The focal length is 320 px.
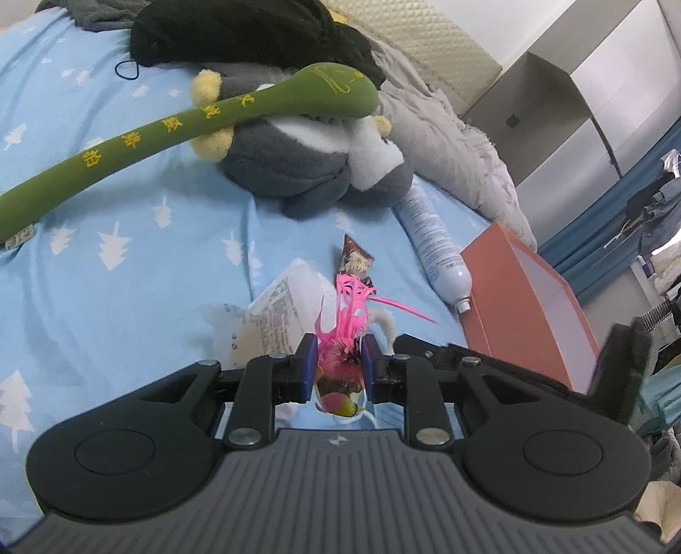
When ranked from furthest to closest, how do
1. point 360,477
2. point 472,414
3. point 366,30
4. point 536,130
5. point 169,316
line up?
point 536,130, point 366,30, point 169,316, point 472,414, point 360,477

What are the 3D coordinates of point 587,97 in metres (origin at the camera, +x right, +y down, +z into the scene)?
(1.445, -0.989, 1.226)

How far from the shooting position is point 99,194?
219mm

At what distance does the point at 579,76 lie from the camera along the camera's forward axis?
114.2 centimetres

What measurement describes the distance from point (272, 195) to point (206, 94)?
0.145 metres

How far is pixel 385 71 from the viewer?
2.945 feet

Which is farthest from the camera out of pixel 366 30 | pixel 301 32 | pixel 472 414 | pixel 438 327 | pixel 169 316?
pixel 366 30

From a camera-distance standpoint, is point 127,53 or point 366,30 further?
point 366,30

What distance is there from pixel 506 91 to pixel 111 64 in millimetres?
2212

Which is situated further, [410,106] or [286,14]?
[410,106]

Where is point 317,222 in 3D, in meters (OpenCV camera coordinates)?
(-0.026, -0.053, 0.377)

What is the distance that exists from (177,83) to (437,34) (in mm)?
1728

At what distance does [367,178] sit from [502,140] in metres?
2.134

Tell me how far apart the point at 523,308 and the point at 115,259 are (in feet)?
1.435

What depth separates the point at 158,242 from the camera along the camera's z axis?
9.27 inches

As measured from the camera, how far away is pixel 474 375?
0.293 ft

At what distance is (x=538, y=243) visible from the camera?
2.223 meters

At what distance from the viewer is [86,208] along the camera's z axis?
0.204m

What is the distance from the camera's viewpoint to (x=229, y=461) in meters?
0.051

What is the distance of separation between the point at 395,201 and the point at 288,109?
20.4 centimetres

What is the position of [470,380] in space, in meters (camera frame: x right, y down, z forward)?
(0.039, 0.034, 0.086)

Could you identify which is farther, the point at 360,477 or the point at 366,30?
the point at 366,30

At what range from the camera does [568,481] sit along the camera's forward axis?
3.8cm
